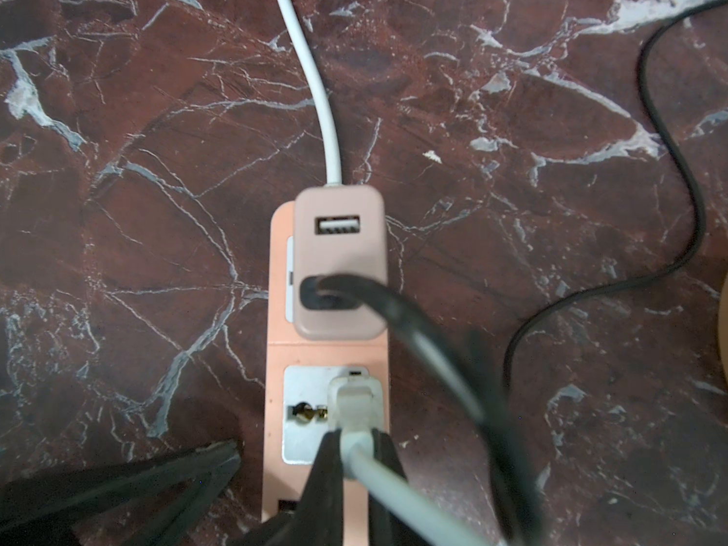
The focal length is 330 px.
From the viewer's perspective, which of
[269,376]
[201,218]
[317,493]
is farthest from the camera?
[201,218]

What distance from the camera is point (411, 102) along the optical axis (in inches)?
6.75

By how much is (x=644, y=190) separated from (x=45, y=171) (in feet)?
1.06

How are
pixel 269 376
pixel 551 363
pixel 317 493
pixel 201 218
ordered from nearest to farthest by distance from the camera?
pixel 317 493, pixel 269 376, pixel 551 363, pixel 201 218

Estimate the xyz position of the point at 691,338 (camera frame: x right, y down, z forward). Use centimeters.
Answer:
(14.3, 2.7, 14.8)

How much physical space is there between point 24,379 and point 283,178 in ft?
0.57

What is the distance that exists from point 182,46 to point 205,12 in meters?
0.02

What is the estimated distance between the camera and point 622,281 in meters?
0.15

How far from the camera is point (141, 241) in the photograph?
0.578ft

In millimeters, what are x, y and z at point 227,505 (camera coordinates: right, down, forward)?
(-65, 103, 157)

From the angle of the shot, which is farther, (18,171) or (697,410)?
(18,171)

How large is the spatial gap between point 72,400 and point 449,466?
193 millimetres

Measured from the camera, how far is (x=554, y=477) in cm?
14.7

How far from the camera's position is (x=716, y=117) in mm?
158

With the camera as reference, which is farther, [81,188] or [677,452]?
[81,188]

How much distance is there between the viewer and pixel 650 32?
0.540ft

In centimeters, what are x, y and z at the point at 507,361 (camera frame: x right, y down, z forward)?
(6.6, 3.8, 15.4)

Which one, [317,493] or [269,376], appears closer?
[317,493]

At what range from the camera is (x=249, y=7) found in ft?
0.61

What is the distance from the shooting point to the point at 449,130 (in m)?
0.17

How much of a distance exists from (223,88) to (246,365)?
0.14 metres

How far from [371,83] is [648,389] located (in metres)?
0.19

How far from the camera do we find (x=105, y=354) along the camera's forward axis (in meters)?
0.17
